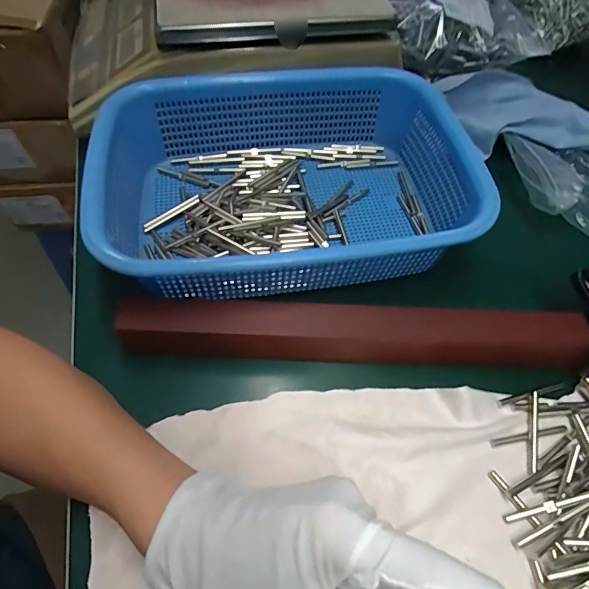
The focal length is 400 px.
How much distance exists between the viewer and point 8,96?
499mm

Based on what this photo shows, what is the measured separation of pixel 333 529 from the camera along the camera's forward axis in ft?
0.48

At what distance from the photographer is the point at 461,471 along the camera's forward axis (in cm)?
24.9

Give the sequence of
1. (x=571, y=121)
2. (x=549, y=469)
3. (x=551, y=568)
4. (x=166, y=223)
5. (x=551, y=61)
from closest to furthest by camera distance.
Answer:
1. (x=551, y=568)
2. (x=549, y=469)
3. (x=166, y=223)
4. (x=571, y=121)
5. (x=551, y=61)

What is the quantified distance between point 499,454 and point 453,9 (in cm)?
41.8

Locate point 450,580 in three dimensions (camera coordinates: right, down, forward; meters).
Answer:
(0.054, 0.100, 0.138)

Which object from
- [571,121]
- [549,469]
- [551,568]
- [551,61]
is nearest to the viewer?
[551,568]

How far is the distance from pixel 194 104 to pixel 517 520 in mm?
390

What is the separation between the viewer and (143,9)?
1.256ft

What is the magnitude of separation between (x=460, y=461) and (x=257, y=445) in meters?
0.13

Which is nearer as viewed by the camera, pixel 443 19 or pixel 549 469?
pixel 549 469

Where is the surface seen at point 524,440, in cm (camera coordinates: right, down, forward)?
(15.0, 9.6, 26.0)

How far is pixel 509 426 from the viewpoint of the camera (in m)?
0.26

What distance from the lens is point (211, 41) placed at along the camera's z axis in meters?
0.33

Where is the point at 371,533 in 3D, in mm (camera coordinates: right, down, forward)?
(29, 89, 148)

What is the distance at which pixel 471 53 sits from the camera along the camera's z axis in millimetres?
419

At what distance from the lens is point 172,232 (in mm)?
337

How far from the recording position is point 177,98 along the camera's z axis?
0.34 meters

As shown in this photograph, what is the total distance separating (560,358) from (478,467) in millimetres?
93

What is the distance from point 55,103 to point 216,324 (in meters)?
0.45

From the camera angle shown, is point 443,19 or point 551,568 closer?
point 551,568

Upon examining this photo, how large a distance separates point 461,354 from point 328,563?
6.77 inches

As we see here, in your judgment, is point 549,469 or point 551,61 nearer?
point 549,469
